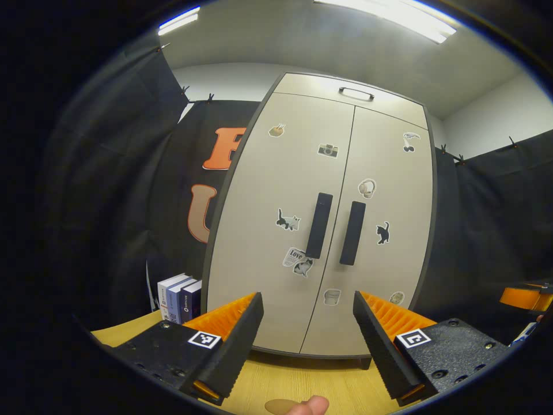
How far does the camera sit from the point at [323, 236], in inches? 13.0 in
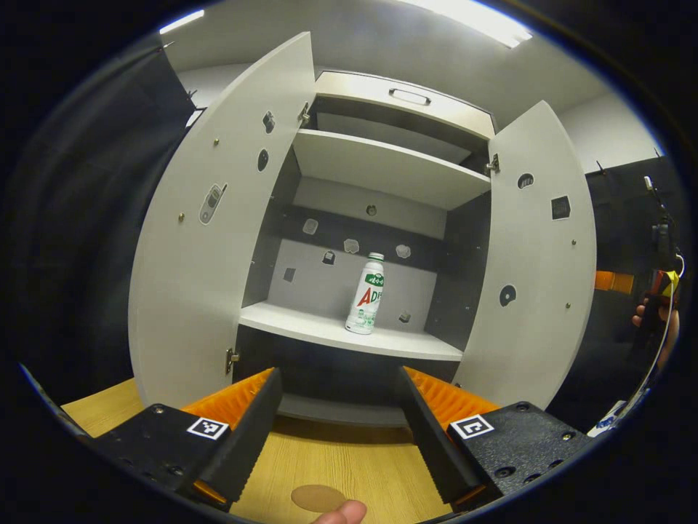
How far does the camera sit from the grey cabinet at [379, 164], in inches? 20.2 in
